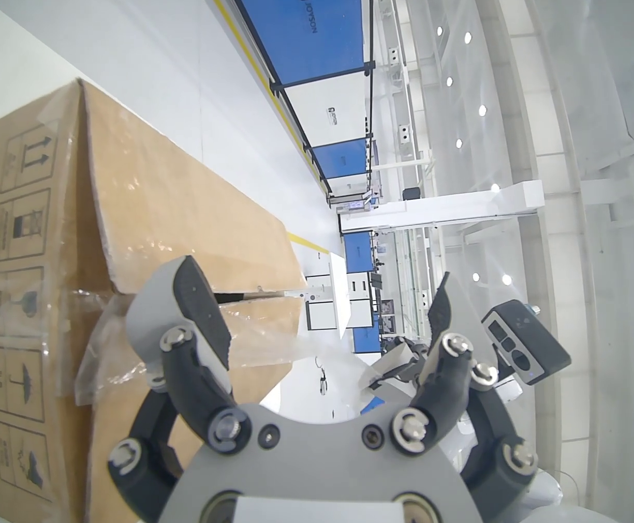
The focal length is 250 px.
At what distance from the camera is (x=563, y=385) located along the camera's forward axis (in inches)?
172.17

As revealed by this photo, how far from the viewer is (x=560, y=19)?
341.6 centimetres

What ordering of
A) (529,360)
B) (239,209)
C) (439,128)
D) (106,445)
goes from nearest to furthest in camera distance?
1. (106,445)
2. (529,360)
3. (239,209)
4. (439,128)

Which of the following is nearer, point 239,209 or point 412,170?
point 239,209

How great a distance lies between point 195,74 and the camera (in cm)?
142.5

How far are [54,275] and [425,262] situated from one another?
300.24 inches

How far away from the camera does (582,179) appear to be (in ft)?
13.273

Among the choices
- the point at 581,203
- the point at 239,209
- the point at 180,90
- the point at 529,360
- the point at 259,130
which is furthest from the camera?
the point at 581,203

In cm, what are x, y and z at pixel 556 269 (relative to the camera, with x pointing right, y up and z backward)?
(456.9, -14.6, -438.6)

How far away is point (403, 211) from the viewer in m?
5.699

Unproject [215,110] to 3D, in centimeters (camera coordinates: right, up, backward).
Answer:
(-67.3, 99.2, -160.2)

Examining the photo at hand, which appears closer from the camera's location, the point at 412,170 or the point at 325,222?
the point at 325,222

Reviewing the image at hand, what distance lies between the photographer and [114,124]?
13.3cm

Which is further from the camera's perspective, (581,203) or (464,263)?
(464,263)

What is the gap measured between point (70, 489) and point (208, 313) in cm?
10.4

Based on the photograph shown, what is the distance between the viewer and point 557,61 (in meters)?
3.753

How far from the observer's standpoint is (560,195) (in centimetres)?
429.7

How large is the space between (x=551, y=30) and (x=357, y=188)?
4419mm

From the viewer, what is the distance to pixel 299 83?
2655 mm

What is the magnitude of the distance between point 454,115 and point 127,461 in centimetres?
750.4

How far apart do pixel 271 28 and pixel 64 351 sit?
283.1 cm

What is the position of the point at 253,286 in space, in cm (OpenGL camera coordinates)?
(-6.5, -2.6, -25.3)

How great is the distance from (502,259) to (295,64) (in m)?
5.654
